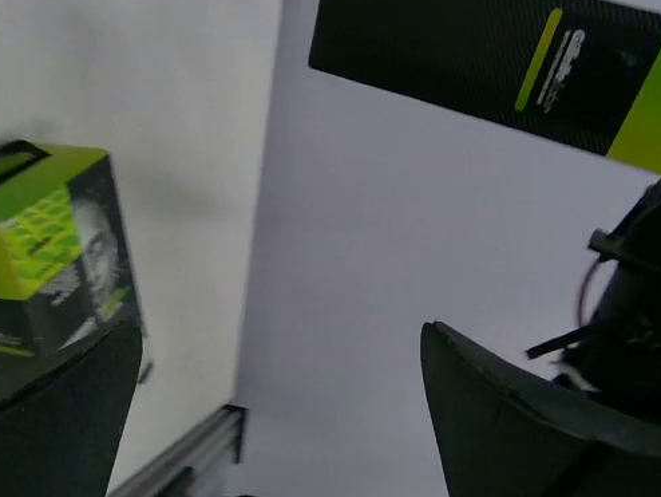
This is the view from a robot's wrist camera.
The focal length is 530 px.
1. how much farther is pixel [402, 105] compared to pixel [206, 130]
[a] 0.243 m
[b] 0.143 m
a
2. Which sits in front relative to the camera, pixel [79, 82] or pixel [380, 101]?
[a] pixel [79, 82]
[b] pixel [380, 101]
a
3. Report the depth value at pixel [110, 82].
[a] 0.602 m
[b] 0.400 m
b
4. Distance of pixel [365, 415] from the lens?
[a] 0.503 m
[b] 0.849 m
[c] 1.433 m
b
5. Quick sanity check: pixel [372, 286] more than 1 m out from the camera?
[a] Yes
[b] No
b
